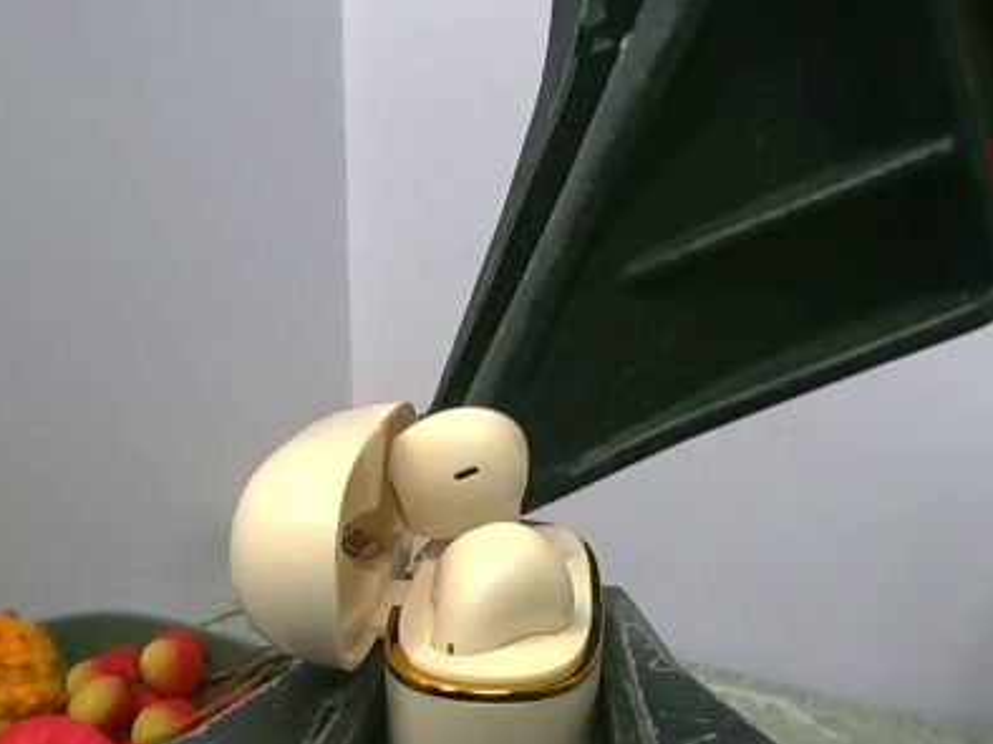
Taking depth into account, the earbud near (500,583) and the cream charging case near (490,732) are 1.5 cm apart.
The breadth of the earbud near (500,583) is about 1.5 cm.
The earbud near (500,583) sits 9.9 cm from the camera.
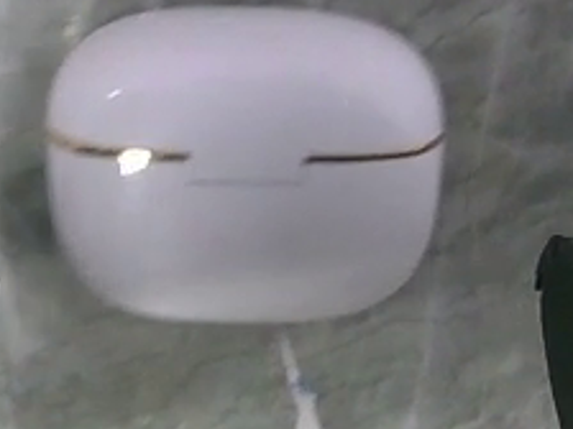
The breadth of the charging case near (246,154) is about 5.2 cm.
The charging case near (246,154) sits 12.8 cm from the camera.
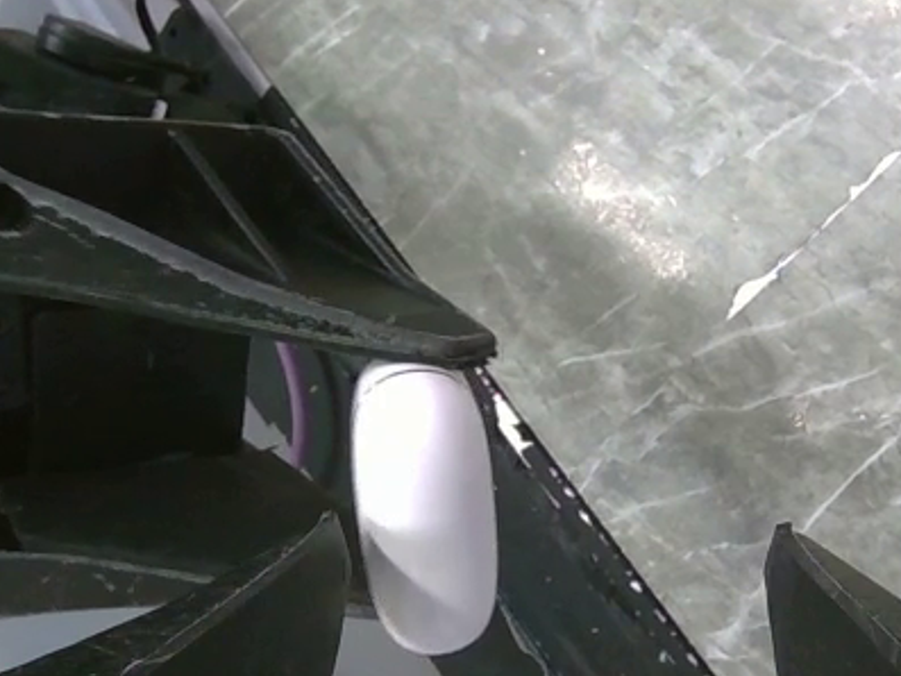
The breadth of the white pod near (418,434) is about 2.3 cm.
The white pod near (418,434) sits 14.6 cm from the camera.
